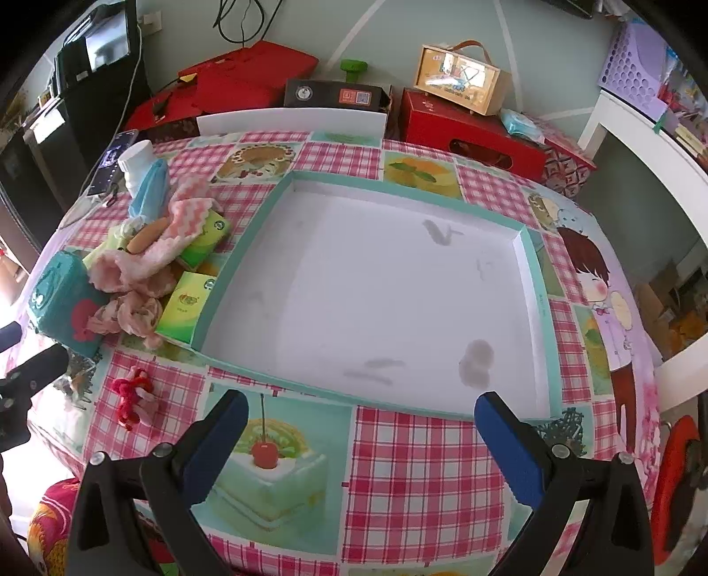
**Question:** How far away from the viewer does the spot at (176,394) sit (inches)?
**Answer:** 7 inches

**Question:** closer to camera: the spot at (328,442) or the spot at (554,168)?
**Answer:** the spot at (328,442)

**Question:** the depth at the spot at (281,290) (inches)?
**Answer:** 9 inches

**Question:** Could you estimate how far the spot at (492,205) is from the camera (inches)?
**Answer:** 13 inches

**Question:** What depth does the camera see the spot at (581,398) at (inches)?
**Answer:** 8 inches

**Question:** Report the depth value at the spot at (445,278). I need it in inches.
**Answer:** 10 inches

